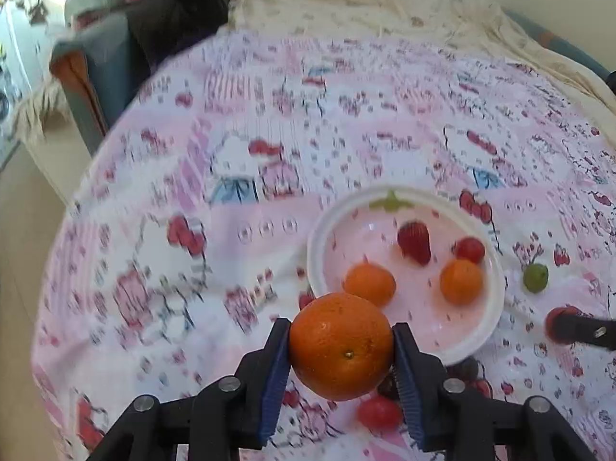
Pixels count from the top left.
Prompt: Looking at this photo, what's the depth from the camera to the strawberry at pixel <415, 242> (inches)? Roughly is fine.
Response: 11 in

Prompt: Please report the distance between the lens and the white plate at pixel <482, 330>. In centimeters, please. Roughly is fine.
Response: 24 cm

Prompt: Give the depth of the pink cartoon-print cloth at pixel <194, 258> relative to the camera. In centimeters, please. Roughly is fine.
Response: 25 cm

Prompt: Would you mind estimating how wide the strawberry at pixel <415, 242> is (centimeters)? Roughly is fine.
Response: 3 cm

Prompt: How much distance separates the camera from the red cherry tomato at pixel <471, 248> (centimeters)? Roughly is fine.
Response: 28 cm

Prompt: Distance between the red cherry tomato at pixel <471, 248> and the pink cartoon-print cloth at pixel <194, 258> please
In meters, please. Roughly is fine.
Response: 0.27 m

